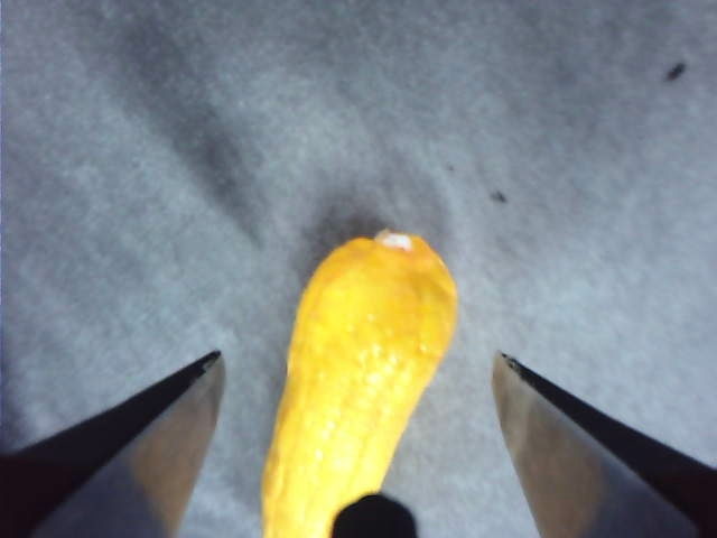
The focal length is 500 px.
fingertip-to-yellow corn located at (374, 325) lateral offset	0.2 cm to the right.
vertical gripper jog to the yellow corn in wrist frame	1.4 cm up.
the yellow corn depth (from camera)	12.6 cm.
